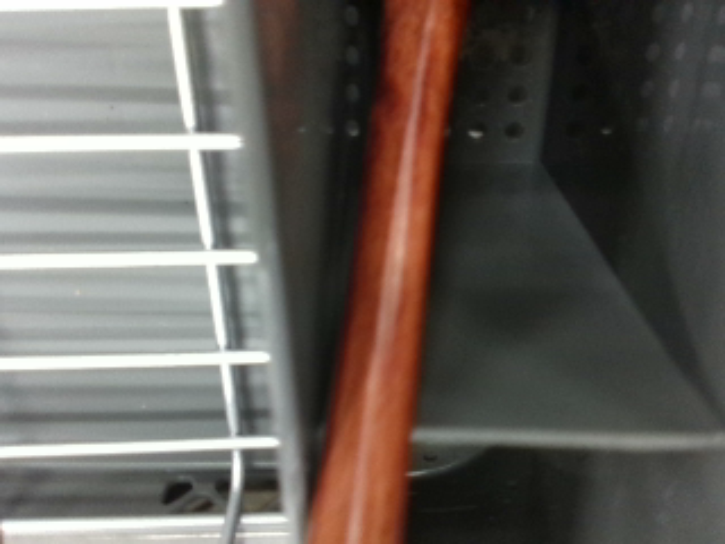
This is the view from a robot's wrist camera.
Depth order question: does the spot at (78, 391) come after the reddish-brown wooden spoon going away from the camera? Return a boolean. true
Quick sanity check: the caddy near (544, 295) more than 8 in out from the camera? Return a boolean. false
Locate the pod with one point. not visible
